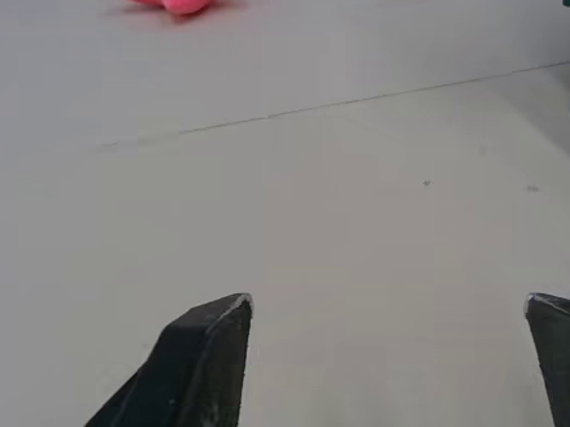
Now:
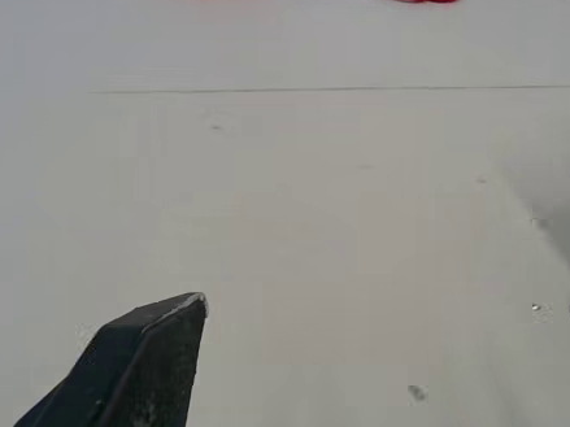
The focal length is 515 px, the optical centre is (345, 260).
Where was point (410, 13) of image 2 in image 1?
[411, 4]
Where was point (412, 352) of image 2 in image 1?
out of view
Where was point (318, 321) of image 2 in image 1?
[349, 411]
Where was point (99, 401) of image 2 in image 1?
on the gripper
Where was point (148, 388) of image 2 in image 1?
on the gripper
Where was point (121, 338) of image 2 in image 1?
on the gripper
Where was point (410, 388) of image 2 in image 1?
out of view
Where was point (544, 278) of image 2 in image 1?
out of view
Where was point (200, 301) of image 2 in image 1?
on the gripper
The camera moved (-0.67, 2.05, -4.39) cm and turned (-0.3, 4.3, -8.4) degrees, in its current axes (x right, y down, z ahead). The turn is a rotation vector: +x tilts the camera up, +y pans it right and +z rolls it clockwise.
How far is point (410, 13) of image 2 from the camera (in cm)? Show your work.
Match in image 1: (411, 4)
Lens distortion: small
With the camera's turn undone = (411, 4) rotated by (0.3, -4.3, 8.4) degrees = (409, 13)
Parallax in x = 409 − 410 = -1 px, too small to triangulate
Estimated depth ≈ 48.0 cm
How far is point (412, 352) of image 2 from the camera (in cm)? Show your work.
Match in image 1: out of view, so can't triangulate
Estimated depth ≈ 19.5 cm
